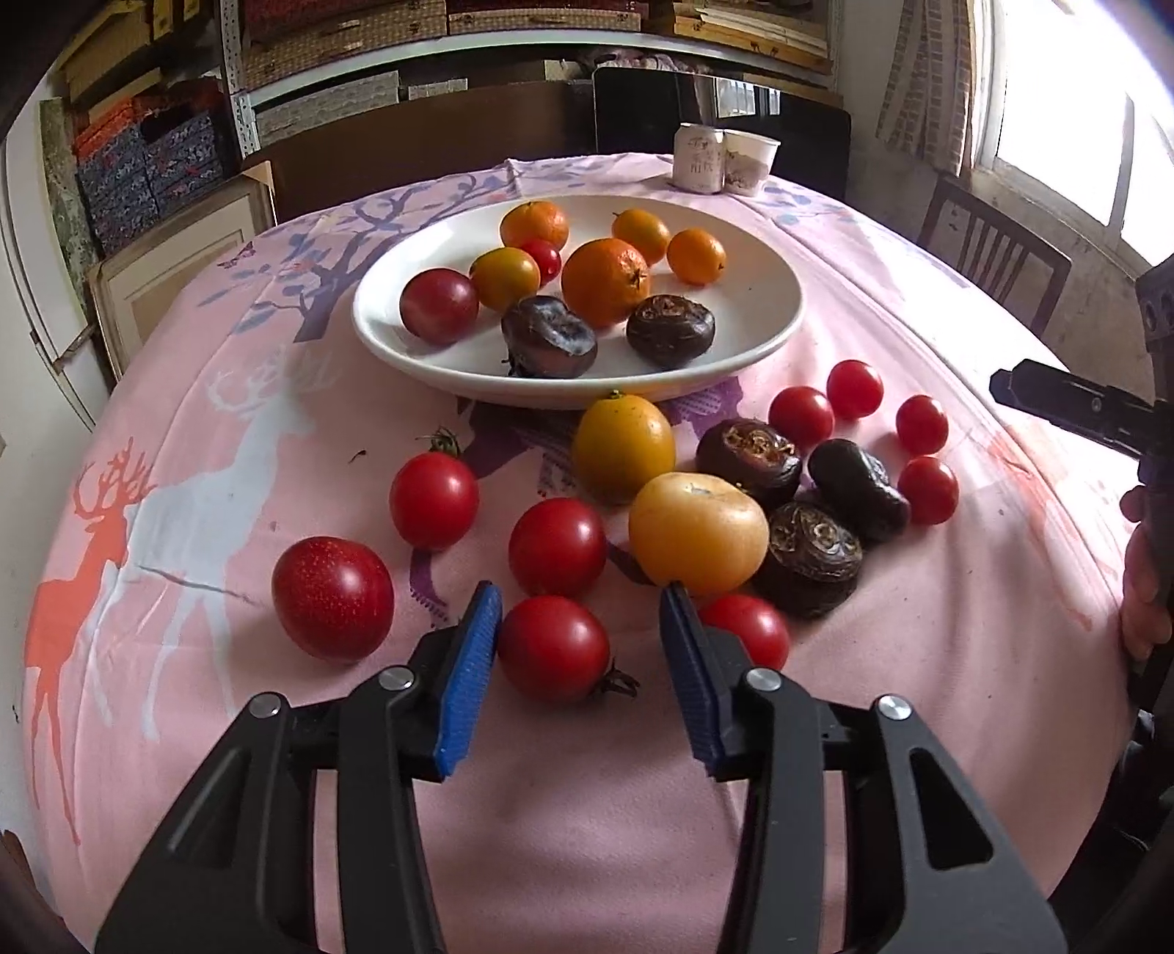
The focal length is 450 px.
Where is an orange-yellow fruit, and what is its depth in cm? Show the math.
Pixel: (624, 446)
Edge pixels: (577, 477), (664, 415)
Apparent size = √((664 - 577)² + (477 - 415)²) = 107 px
Physical size ≈ 3.6 cm
Depth = focal length · physical size / apparent size = 450 · 3.6 / 107 = 15.1 cm
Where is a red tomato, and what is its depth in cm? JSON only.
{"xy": [555, 649], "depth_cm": 10.5}
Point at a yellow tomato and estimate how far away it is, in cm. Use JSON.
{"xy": [697, 531], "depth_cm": 12.0}
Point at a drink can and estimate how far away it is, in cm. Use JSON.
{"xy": [697, 157], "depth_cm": 42.8}
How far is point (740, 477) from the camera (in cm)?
15.2
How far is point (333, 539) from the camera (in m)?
0.12
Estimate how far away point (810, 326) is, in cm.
25.4
